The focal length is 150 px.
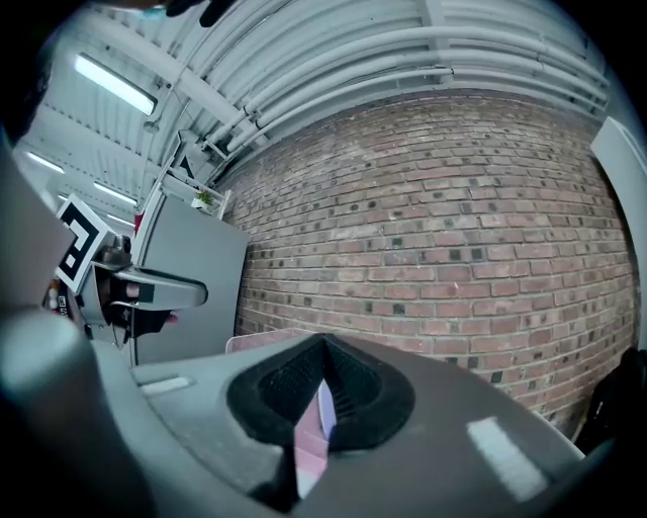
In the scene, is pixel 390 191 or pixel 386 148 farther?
pixel 386 148

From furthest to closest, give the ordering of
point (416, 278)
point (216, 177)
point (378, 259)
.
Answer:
1. point (216, 177)
2. point (378, 259)
3. point (416, 278)

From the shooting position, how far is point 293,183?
0.894 m

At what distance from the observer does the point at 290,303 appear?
0.681 m

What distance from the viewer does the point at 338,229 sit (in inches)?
25.83

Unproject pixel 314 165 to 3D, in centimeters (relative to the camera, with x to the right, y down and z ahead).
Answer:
(-4.9, -57.5, 84.6)

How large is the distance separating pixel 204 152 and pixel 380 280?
7.139 feet

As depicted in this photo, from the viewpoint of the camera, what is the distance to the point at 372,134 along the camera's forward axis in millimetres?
703

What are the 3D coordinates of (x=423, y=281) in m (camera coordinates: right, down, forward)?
(0.330, 0.072, 0.450)

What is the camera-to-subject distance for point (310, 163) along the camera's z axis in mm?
871

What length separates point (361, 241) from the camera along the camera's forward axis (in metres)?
0.591

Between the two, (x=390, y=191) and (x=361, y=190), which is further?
(x=361, y=190)

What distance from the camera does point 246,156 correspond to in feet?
5.023

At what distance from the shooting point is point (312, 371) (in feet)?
0.291

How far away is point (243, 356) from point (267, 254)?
0.824m

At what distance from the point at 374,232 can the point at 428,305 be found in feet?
1.062

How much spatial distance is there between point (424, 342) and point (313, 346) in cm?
49.6
